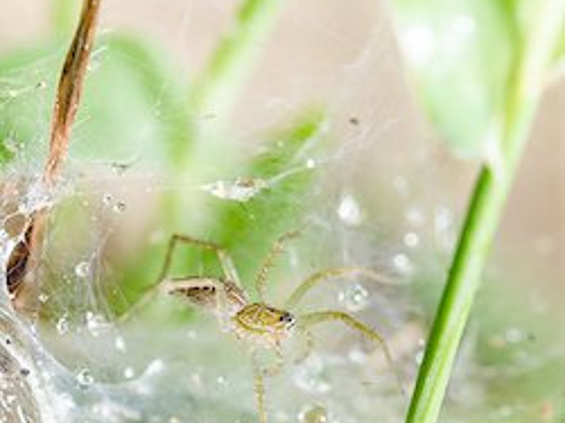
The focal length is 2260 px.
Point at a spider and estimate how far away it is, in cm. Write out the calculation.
Pixel: (258, 313)
Endpoints: (170, 238), (392, 365)
Apparent size = √((392 - 170)² + (365 - 238)²) = 256 px
Actual size ≈ 3.3 cm
Depth = focal length · actual size / apparent size = 2260 · 3.3 / 256 = 29.1 cm
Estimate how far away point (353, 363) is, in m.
0.32
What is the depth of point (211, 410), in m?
0.30
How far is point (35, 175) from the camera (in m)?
0.28
